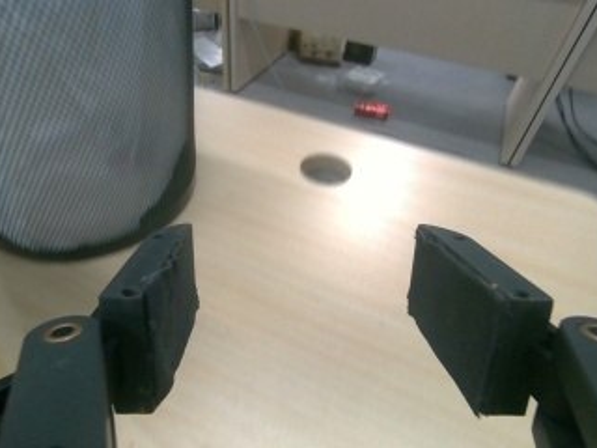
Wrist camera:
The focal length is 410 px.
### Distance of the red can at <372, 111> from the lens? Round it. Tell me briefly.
173 centimeters or so.

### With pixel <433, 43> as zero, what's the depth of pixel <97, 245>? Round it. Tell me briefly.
-112 centimeters, approximately.

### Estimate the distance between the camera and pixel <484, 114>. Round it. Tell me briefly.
That's 183 centimeters.

